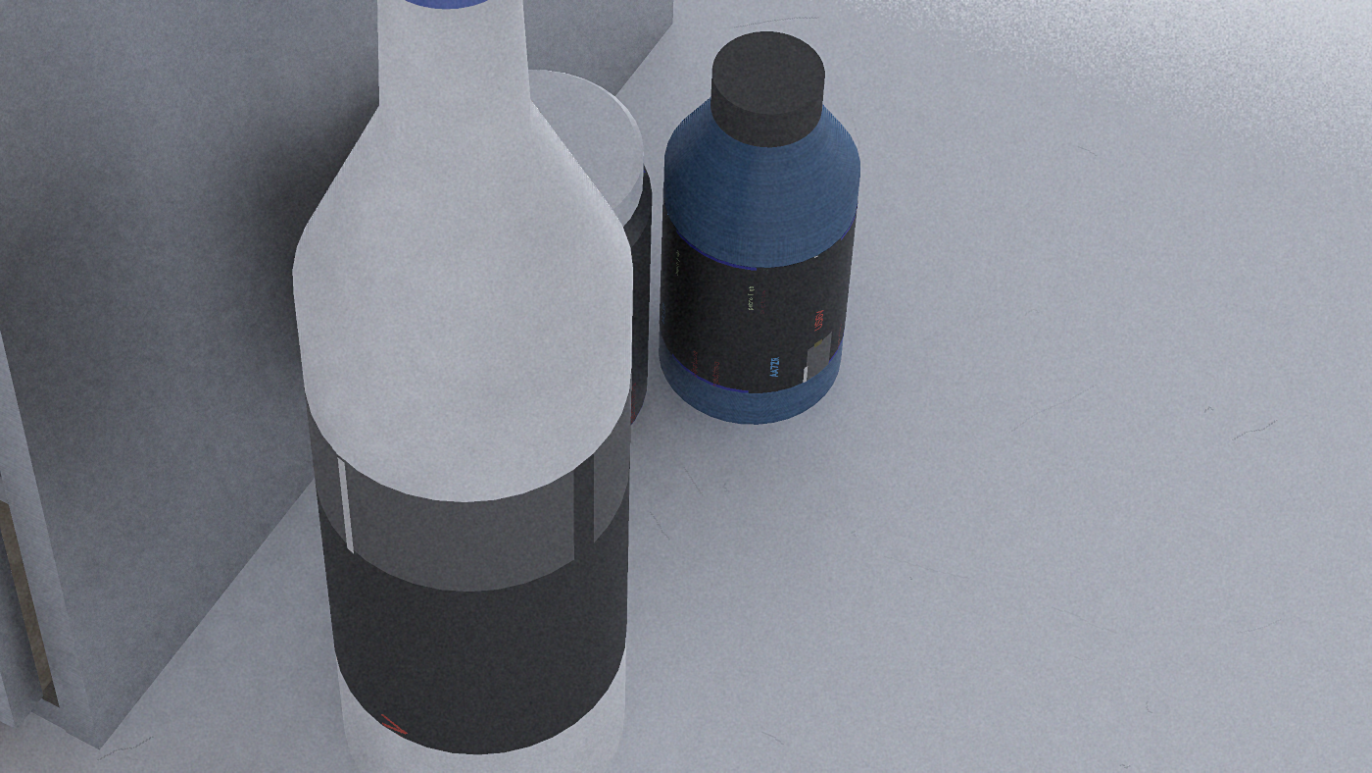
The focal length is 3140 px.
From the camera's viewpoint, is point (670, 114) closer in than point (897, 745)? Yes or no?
no

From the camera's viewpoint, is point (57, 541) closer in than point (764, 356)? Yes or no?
yes

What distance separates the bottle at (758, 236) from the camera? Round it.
Somewhere near 84 centimeters.

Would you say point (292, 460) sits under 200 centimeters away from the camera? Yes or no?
yes

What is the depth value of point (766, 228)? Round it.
84 centimeters.

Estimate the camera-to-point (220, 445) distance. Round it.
Roughly 83 centimeters.

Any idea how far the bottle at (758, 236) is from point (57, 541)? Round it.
They're about 21 centimeters apart.

